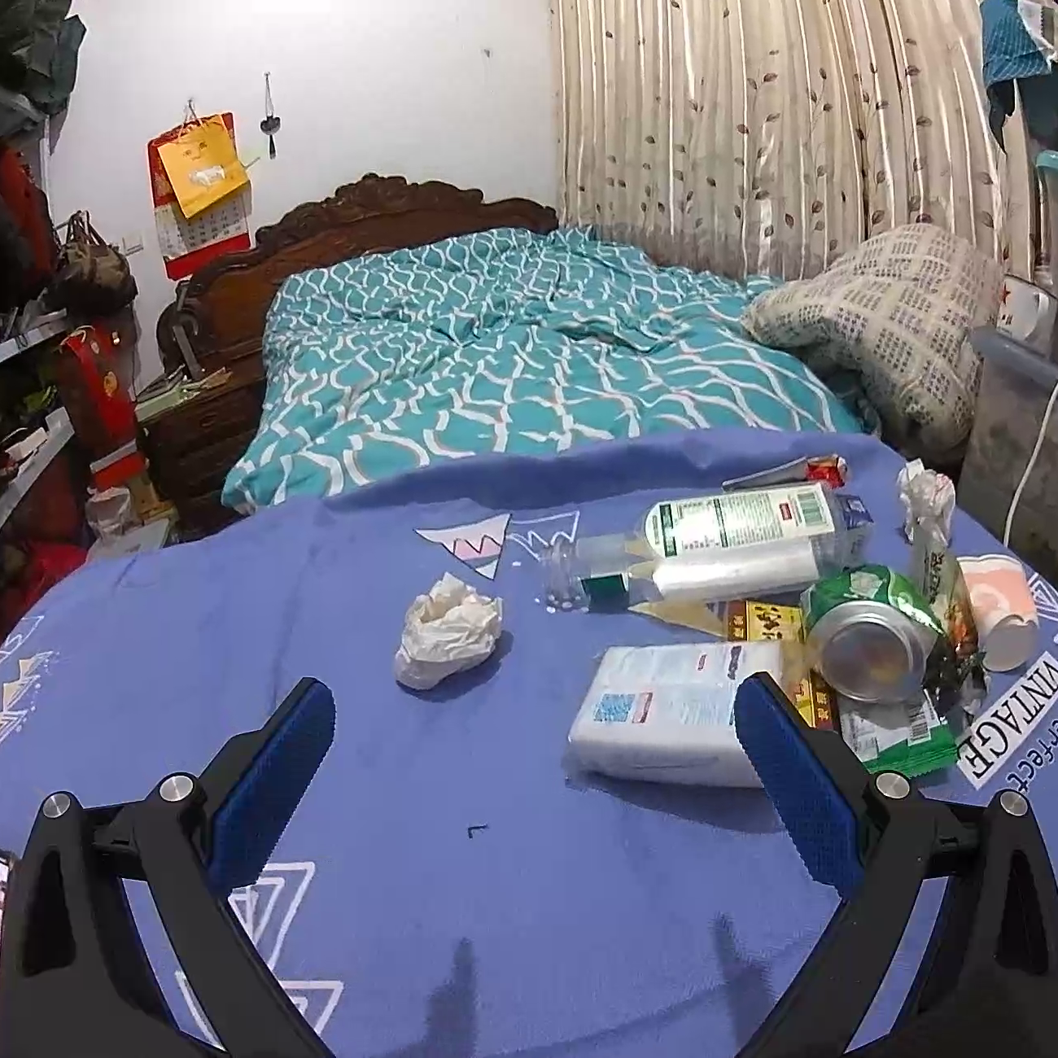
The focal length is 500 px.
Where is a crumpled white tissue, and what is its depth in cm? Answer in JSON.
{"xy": [448, 629], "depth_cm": 27.3}
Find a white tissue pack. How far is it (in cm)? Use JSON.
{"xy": [671, 713], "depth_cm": 20.0}
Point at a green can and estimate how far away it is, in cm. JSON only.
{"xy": [874, 623], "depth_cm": 19.3}
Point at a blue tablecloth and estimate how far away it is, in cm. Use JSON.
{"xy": [471, 855], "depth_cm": 19.4}
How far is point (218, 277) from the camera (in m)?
1.434
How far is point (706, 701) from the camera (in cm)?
19.5
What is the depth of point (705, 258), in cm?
147.0
